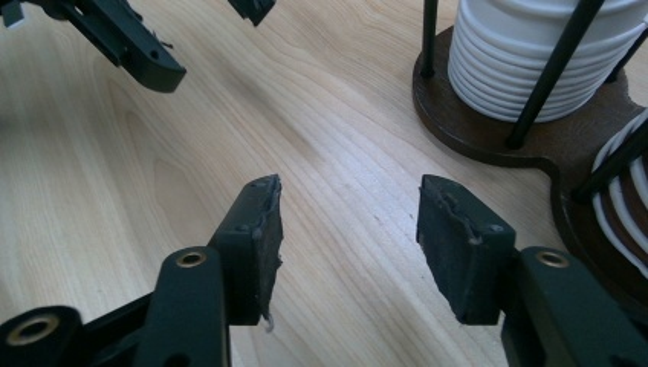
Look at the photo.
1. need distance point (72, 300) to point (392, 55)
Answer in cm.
24.7
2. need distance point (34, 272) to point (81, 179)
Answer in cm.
6.4
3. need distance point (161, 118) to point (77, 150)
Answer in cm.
6.7
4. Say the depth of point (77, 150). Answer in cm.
24.2
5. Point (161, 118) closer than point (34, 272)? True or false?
False.
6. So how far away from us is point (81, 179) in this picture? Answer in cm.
22.8
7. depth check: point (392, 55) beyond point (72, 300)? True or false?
True.
